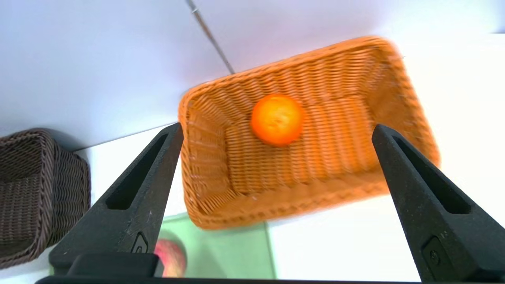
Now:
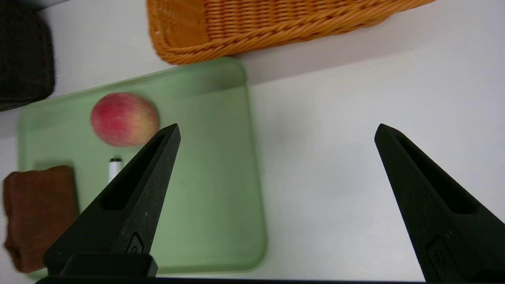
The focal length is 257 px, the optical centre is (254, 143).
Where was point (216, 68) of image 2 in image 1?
hidden
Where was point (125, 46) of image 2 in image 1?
hidden
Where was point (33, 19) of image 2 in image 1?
[78, 165]
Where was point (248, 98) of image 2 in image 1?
[268, 240]
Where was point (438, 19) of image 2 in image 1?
hidden
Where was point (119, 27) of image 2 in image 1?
hidden
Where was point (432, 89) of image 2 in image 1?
hidden
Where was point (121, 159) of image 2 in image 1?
out of view
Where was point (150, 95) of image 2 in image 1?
[178, 234]
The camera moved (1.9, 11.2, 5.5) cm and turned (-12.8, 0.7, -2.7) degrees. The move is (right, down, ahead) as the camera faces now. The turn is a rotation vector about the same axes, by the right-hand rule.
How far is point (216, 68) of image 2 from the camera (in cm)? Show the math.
Same point in image 1: hidden, so can't triangulate
Depth ~ 34.3 cm
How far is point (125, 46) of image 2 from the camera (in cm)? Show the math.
Same point in image 1: hidden, so can't triangulate
Depth ~ 38.4 cm
